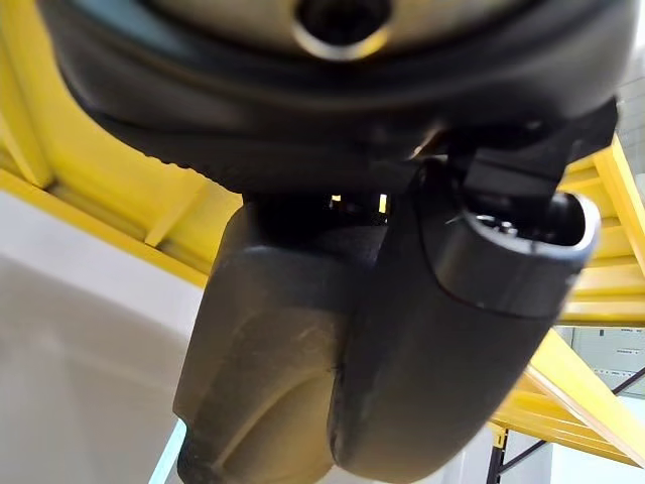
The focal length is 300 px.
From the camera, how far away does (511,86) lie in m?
0.048

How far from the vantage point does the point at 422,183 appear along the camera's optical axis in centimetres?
6.2

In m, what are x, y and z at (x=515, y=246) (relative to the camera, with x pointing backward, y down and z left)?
(-0.055, -0.001, -0.032)

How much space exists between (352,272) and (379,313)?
0.013 metres

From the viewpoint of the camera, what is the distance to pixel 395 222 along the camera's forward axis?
0.068 metres

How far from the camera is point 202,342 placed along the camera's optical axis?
0.295ft

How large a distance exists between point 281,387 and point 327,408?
0.057 feet

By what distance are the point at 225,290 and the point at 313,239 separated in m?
0.027

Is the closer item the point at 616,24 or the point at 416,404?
the point at 616,24

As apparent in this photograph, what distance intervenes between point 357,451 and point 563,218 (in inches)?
2.91

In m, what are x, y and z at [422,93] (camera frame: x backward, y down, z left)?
(-0.049, -0.026, -0.014)

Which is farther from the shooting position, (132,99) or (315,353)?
(315,353)

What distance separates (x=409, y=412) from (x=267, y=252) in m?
0.052

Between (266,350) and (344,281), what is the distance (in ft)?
0.098

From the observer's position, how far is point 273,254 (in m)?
0.077

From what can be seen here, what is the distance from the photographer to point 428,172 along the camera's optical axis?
0.202 ft

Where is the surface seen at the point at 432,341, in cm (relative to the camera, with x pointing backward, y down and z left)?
(-6.4, 1.8, -2.0)

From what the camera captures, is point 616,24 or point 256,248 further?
point 256,248

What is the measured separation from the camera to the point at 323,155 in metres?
0.061

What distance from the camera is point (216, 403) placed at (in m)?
0.096

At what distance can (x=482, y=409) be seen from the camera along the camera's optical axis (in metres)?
0.071
